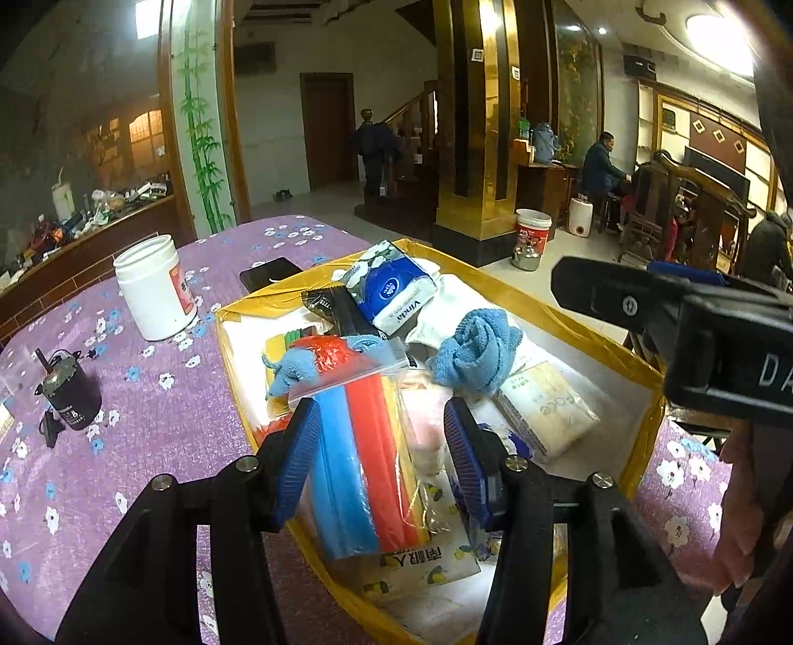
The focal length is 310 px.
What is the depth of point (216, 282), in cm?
40.9
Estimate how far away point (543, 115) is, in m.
1.98
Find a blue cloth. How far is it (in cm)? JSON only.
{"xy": [477, 356], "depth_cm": 16.5}
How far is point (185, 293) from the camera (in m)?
0.31
